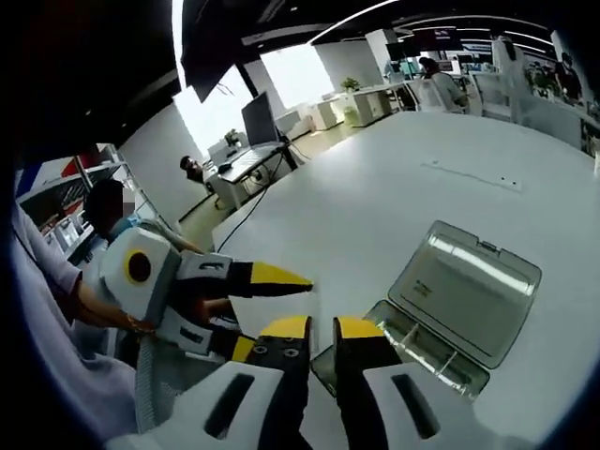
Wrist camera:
Q: If you measured from the camera, would the spot at pixel 439,139 or the spot at pixel 365,93 be closer?
A: spot at pixel 439,139
Q: By how much does the camera's distance to the spot at pixel 361,124 exceed its distance to the spot at pixel 290,300 (feet)?
A: 10.9
Q: How far does the spot at pixel 276,197 lie from the point of view of this shot (feet)?
A: 2.1
Q: depth of the spot at pixel 315,73
Report lengths in feet.
A: 13.1
Q: At what distance from the camera does the spot at pixel 222,96 appear (feet)?
A: 10.9
Q: How far is the spot at pixel 365,93 to the spot at pixel 439,139 (feet)?
A: 11.8
